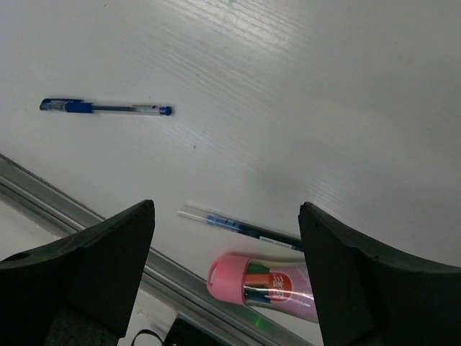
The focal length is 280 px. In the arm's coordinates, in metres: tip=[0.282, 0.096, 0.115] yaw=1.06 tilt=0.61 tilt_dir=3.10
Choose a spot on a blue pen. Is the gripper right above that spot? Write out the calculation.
Blue pen: at (58, 104)
Spot straight below the gripper: (266, 156)
Error right in the image ≈ -0.210 m
Error up in the image ≈ 0.037 m
Image right, in the arm's axes = (cos(yaw), sin(yaw)) = (cos(1.06), sin(1.06)) = (0.489, 0.872)
Image up, in the arm's axes = (-sin(yaw), cos(yaw)) = (-0.872, 0.489)
Move = error right × image right + error up × image up = -0.210 × (0.489, 0.872) + 0.037 × (-0.872, 0.489) = (-0.135, -0.165) m
New position = tip + move = (0.282, 0.096) + (-0.135, -0.165) = (0.147, -0.069) m
Distance to move = √((-0.135)² + (-0.165)²) = 0.213 m
Lined up (within 0.02 m)? 0.213 ≥ 0.02, so no
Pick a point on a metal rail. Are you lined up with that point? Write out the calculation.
Metal rail: at (235, 324)
Spot straight below the gripper: (266, 156)
Error right in the image ≈ -0.031 m
Error up in the image ≈ -0.211 m
Image right, in the arm's axes = (cos(yaw), sin(yaw)) = (cos(1.06), sin(1.06)) = (0.489, 0.872)
Image up, in the arm's axes = (-sin(yaw), cos(yaw)) = (-0.872, 0.489)
Move = error right × image right + error up × image up = -0.031 × (0.489, 0.872) + (-0.211) × (-0.872, 0.489) = (0.169, -0.130) m
New position = tip + move = (0.282, 0.096) + (0.169, -0.130) = (0.451, -0.034) m
Distance to move = √(0.169² + (-0.130)²) = 0.213 m
Lined up (within 0.02 m)? 0.213 ≥ 0.02, so no
